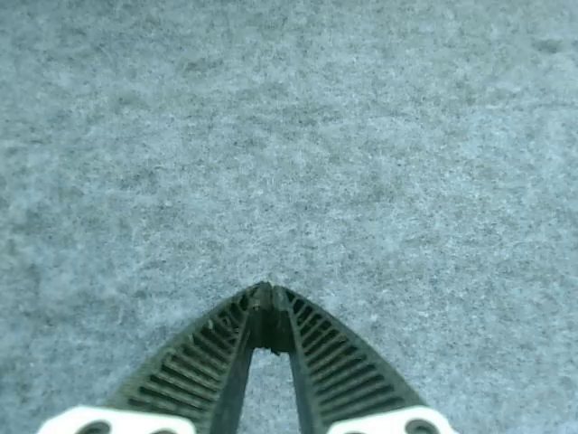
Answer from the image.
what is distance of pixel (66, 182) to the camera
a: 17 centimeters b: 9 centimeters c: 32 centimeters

a

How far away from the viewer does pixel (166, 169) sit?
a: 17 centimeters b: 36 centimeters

a

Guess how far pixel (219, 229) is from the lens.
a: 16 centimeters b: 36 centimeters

a

